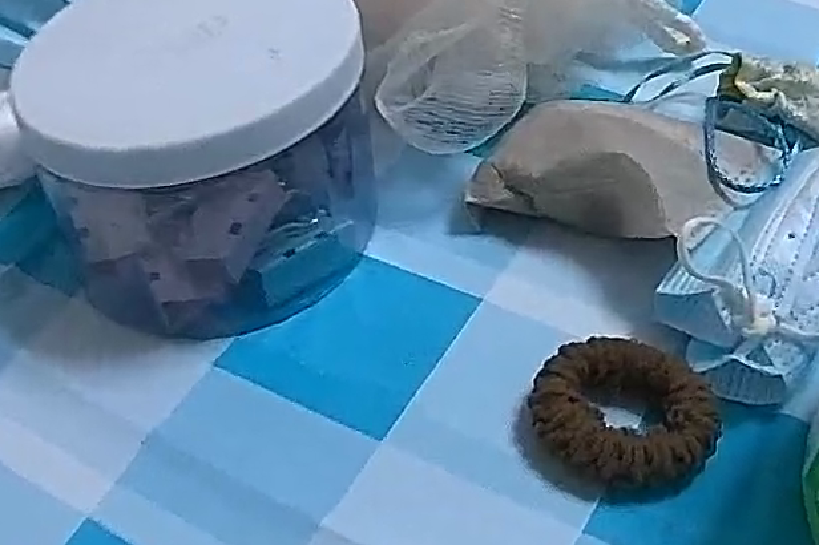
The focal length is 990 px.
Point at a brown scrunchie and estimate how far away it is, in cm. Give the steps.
Pixel: (654, 456)
Opposite edges: (540, 371), (709, 456)
Apparent size = √((709 - 540)² + (456 - 371)²) = 189 px
Physical size ≈ 4.8 cm
Depth = focal length × physical size / apparent size = 990 × 4.8 / 189 = 25.1 cm
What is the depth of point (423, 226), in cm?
30.3
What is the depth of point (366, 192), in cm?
28.7
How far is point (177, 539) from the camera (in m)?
0.238
